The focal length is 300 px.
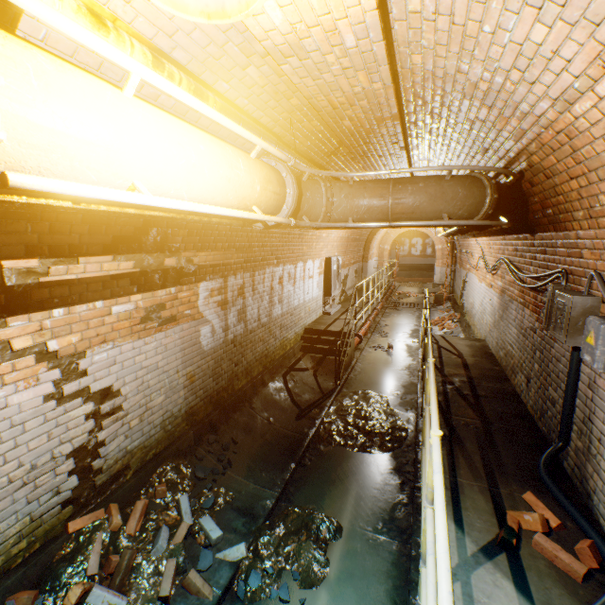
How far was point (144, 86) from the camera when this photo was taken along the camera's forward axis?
2.23 metres

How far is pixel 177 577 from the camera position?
2947mm

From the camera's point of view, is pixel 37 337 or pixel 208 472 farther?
pixel 208 472

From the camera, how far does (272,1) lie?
5.72 ft

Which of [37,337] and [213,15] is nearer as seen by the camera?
[213,15]

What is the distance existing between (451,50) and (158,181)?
2296mm

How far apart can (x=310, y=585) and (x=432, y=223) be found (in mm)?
3791

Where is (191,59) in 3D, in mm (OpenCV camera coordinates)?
(-812, -1779, 2211)

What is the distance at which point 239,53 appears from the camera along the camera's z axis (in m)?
2.31

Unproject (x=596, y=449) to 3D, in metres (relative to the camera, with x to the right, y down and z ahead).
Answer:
(2.61, 1.31, 2.69)

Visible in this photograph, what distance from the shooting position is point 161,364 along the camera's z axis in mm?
3873

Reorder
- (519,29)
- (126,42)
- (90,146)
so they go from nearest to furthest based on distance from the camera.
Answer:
(90,146) → (126,42) → (519,29)

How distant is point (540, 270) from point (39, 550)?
6.24 meters

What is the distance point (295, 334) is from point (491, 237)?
5066mm

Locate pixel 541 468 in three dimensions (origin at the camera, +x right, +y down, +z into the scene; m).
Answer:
(2.40, 1.67, 3.05)

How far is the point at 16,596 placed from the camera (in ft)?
8.05

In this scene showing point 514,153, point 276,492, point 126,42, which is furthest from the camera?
point 276,492

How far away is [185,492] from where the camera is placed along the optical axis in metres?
3.76

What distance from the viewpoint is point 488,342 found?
7055mm

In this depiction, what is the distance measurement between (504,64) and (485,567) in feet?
11.8

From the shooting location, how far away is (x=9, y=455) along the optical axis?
2469mm

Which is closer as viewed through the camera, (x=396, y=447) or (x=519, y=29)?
(x=519, y=29)

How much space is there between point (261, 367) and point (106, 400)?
11.3ft
